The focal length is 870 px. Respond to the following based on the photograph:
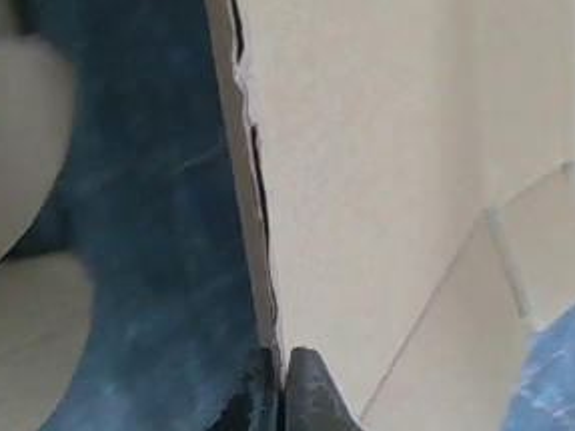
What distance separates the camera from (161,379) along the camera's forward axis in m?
0.258

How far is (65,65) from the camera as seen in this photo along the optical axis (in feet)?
0.744

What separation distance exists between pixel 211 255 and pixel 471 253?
0.318 ft

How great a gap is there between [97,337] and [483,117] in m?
0.159

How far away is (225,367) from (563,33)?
18.4cm

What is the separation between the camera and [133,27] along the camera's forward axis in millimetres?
250

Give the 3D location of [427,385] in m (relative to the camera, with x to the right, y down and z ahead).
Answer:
(0.043, 0.052, 0.261)

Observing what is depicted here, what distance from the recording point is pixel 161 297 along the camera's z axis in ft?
0.845

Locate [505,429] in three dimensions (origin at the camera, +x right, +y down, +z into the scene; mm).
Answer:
(93, 91, 363)

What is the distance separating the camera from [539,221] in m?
0.348

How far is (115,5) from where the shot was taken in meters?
0.247

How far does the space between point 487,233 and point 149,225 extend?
0.442 ft

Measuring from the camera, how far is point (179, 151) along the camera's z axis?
260 millimetres

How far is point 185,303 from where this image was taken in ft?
0.860

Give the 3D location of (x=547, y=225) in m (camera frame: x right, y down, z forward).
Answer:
(0.106, 0.004, 0.350)

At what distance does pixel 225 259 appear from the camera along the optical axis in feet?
0.892

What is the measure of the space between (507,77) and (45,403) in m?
0.200
